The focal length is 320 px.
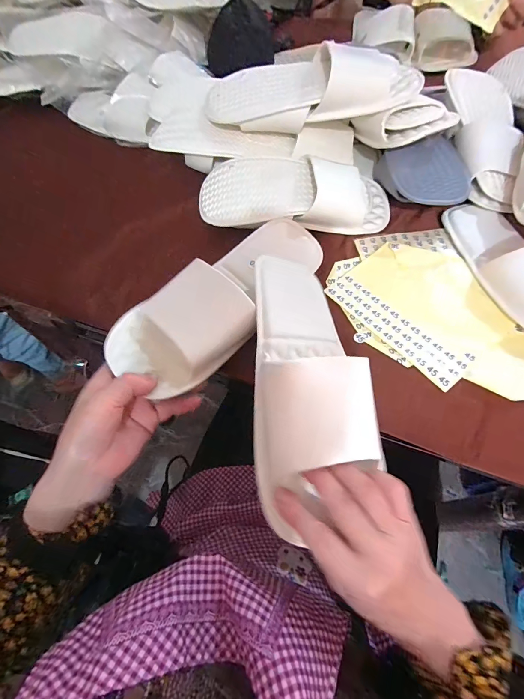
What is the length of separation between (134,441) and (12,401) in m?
1.429

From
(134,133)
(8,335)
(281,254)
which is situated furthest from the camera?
(8,335)

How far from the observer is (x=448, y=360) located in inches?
12.69

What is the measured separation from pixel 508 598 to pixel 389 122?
111.8cm

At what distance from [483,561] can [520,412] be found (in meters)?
0.836

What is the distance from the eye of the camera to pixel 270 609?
230mm

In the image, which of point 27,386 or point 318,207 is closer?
point 318,207

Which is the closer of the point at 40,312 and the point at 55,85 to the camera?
the point at 55,85

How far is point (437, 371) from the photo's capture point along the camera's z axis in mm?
316

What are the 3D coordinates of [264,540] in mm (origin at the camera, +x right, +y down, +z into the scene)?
(4, 244, 407)

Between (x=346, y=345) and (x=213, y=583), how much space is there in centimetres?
24.4

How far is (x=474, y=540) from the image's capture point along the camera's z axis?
2.898 ft

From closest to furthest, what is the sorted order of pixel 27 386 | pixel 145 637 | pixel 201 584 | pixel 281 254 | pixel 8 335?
pixel 145 637, pixel 201 584, pixel 281 254, pixel 8 335, pixel 27 386

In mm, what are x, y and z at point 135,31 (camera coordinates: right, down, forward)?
(-245, -616, 619)

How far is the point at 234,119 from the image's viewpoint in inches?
16.92

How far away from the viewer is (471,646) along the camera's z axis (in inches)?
8.92

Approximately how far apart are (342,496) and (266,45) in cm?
81.3

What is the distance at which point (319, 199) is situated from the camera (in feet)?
1.238

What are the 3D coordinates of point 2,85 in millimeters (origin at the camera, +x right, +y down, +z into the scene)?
(-495, -502, 609)

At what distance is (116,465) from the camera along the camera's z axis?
279 mm

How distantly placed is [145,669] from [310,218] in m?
0.429

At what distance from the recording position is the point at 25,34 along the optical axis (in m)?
0.593

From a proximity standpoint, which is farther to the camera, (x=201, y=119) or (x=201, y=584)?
(x=201, y=119)
